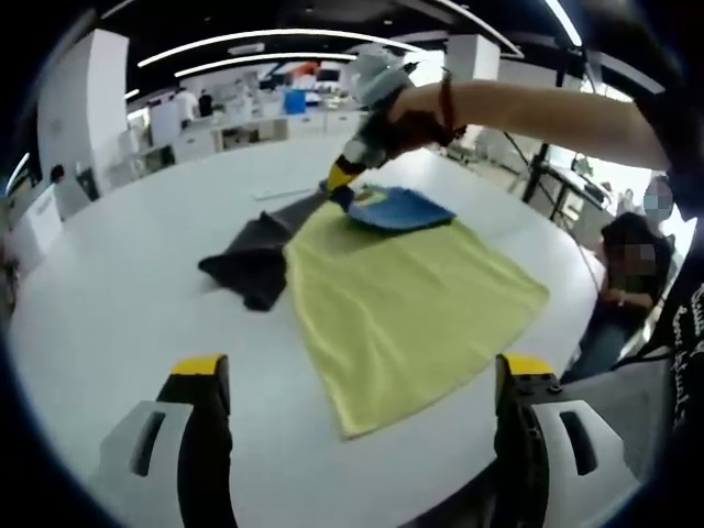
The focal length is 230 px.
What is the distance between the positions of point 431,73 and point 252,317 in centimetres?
605.6

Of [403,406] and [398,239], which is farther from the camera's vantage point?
[398,239]

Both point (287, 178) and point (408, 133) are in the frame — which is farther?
point (287, 178)

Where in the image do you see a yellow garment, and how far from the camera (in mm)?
[406,297], 281 mm

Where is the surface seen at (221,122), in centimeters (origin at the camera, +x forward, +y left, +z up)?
(173.8, 138.9, 135.6)

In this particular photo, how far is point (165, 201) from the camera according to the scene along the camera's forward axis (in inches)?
18.00

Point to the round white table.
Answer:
(110, 297)

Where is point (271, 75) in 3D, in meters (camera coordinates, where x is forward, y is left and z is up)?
(4.161, 2.226, 4.551)

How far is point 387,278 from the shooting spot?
30.4 centimetres

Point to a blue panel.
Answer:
(399,207)

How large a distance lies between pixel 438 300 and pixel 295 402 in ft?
0.668

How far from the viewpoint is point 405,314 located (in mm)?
263

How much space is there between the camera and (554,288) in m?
0.308

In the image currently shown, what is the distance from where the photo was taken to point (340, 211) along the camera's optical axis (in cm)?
43.0

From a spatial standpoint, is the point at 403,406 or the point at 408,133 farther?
the point at 408,133

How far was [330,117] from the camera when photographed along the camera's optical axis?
2083 mm

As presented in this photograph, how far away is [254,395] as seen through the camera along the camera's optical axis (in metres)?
0.173

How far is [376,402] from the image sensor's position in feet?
0.596

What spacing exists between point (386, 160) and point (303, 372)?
0.834 feet

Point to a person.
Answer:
[627, 264]

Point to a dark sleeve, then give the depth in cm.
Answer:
(254, 264), 28.8 cm

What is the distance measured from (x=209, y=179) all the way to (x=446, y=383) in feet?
2.405
